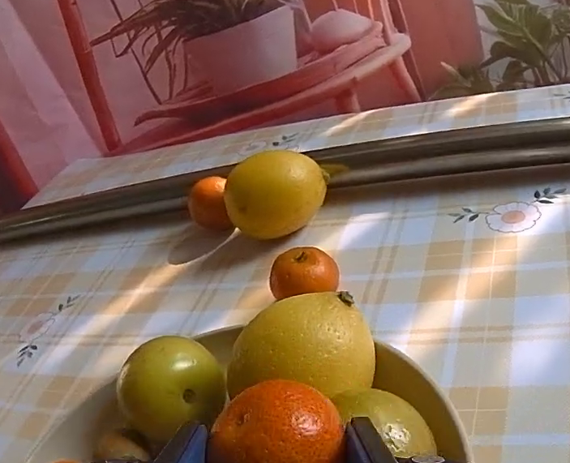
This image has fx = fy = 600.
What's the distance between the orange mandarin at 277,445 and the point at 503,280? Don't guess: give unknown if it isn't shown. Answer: 193 mm
